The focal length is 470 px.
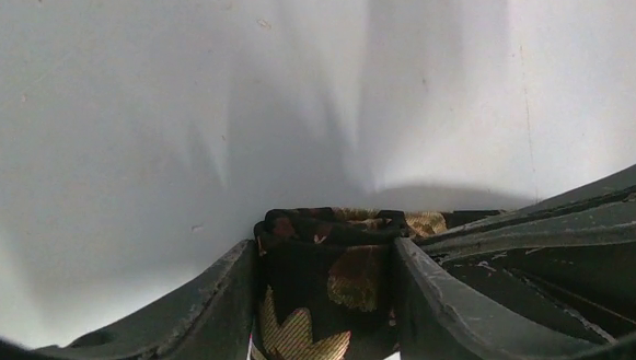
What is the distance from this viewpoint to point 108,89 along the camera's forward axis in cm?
12.3

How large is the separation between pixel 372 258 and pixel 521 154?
0.134 m

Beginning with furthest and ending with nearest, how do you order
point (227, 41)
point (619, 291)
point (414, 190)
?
point (414, 190) → point (227, 41) → point (619, 291)

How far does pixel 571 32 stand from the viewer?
0.240m

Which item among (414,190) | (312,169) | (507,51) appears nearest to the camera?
(312,169)

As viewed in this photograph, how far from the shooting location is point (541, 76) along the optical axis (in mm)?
230

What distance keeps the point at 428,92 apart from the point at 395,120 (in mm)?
20

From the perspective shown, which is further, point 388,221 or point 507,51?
point 507,51

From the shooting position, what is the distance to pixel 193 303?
9.0 cm

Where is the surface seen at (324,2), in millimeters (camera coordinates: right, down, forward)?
(2, -58, 156)

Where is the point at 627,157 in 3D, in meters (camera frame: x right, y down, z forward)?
(0.199, -0.015, 0.295)

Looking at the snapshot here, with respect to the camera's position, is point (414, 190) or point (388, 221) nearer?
point (388, 221)

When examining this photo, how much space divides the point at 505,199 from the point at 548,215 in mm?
99

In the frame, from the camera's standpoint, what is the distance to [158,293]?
5.42 inches

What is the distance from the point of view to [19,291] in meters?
0.118

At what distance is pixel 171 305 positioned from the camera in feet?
0.295

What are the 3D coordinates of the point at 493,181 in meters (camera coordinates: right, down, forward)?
(0.083, 0.001, 0.220)

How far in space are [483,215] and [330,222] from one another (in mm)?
103

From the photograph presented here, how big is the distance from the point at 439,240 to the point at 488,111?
86 mm

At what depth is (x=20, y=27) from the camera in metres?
0.111

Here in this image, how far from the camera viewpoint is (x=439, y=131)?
0.195 meters

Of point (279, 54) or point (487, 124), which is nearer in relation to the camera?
point (279, 54)
